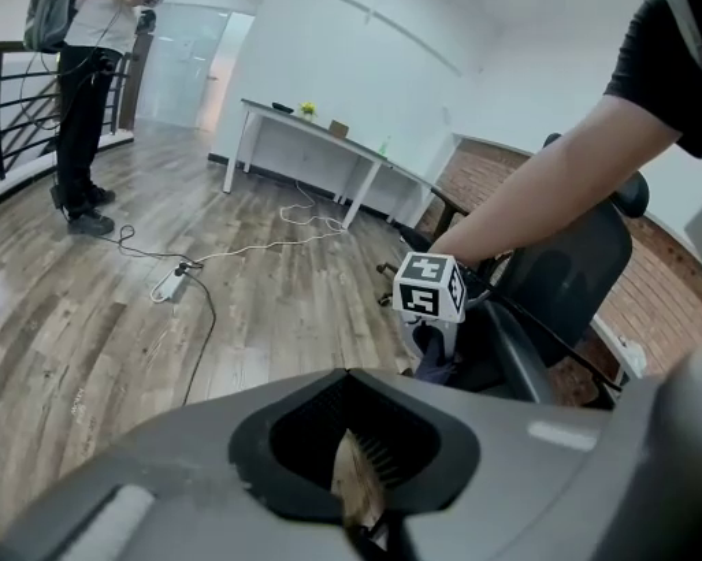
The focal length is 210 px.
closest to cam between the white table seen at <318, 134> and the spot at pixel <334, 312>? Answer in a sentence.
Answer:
It's the spot at pixel <334, 312>.
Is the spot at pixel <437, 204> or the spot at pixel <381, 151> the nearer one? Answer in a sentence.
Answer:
The spot at pixel <381, 151> is closest.
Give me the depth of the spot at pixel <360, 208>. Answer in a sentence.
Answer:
The depth is 2.55 m.
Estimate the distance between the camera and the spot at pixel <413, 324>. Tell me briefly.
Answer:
Looks like 0.34 m.
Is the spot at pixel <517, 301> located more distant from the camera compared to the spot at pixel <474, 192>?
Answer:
No.
